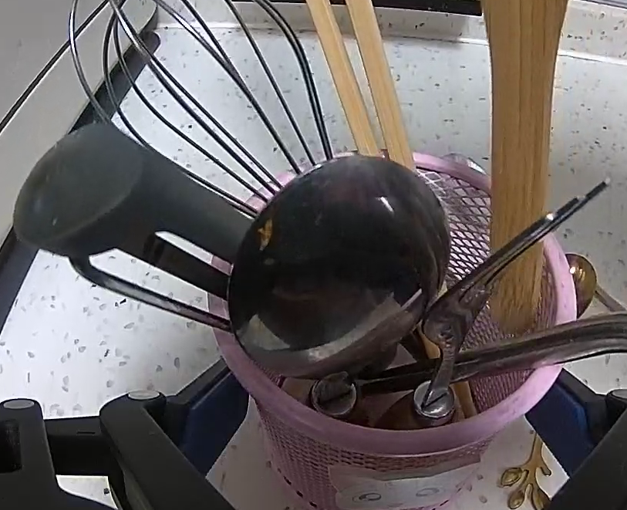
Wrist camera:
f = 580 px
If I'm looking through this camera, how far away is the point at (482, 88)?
34.2 cm
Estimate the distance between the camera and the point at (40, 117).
26.2 cm
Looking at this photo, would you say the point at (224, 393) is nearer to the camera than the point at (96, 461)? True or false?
False
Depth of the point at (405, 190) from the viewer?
8.4 cm
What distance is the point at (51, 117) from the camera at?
27.1 cm
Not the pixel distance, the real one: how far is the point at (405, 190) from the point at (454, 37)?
33.8 cm
